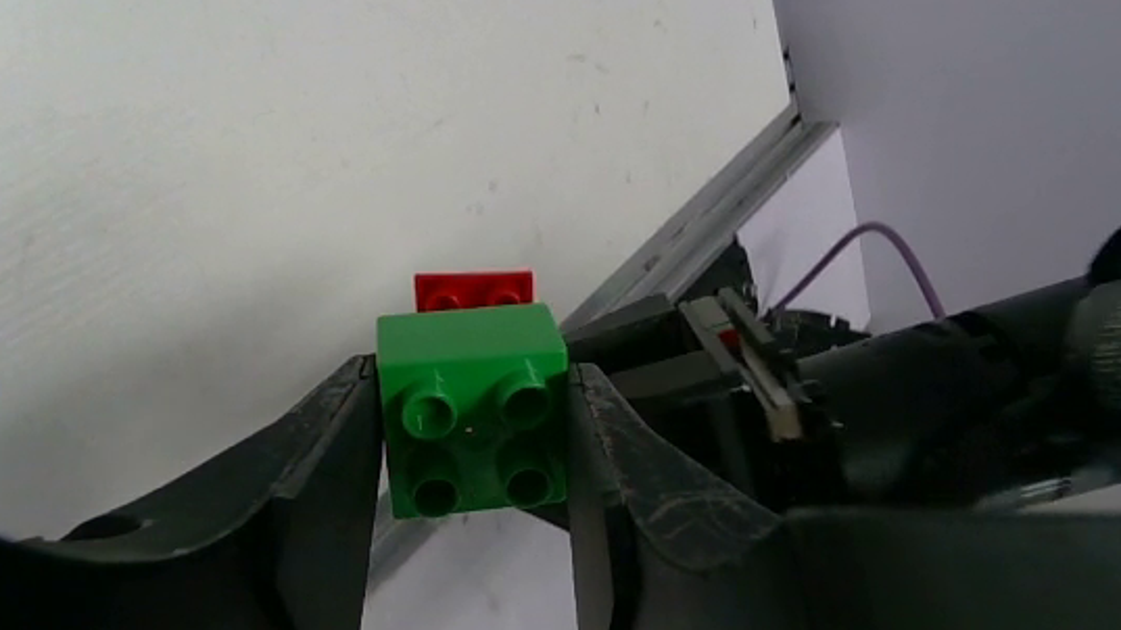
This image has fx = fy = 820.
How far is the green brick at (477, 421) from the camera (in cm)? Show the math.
Actual span ≈ 3.5 cm
Opposite edges: (468, 309), (484, 506)
Span in the image = √((484 − 468)² + (506 − 309)²) = 198 px
Depth = focal length × actual span ÷ span in the image = 820 × 3.5 ÷ 198 = 14.5 cm
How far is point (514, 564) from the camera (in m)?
0.519
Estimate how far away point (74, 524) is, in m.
0.334
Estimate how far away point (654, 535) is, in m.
0.071
